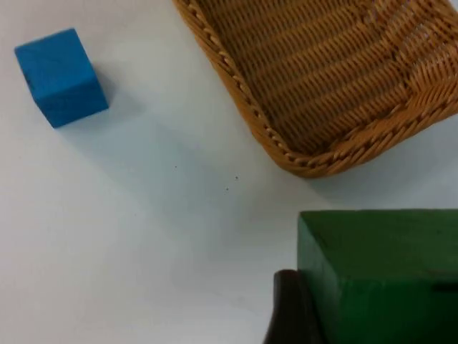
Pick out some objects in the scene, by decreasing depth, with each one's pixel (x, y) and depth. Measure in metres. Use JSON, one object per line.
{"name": "brown wicker basket", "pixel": [326, 87], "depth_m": 0.384}
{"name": "blue cube", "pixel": [59, 74], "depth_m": 0.328}

